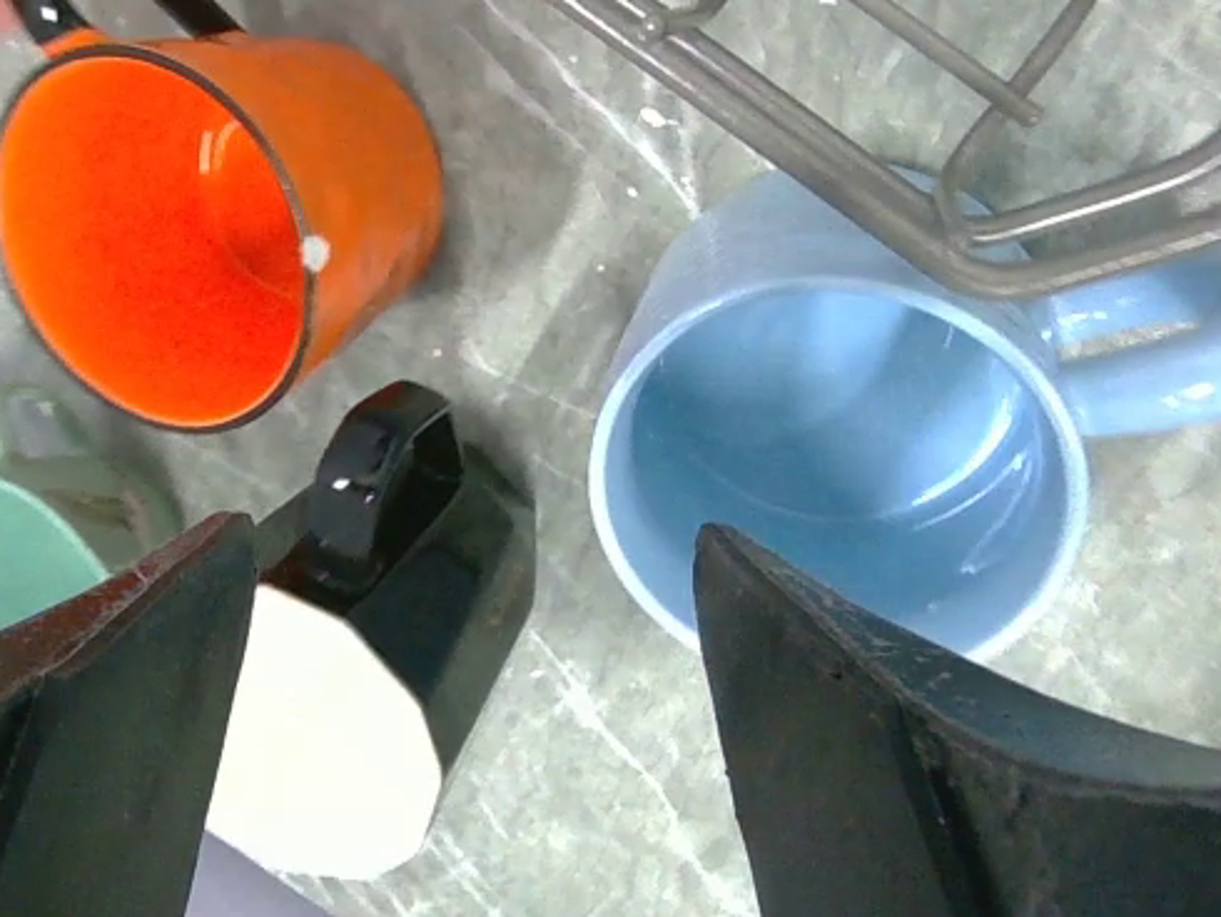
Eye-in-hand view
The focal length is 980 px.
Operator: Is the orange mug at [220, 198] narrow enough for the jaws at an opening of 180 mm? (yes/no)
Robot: Yes
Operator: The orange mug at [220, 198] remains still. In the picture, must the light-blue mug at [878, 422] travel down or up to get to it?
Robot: up
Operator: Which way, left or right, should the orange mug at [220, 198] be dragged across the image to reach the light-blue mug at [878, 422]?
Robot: right
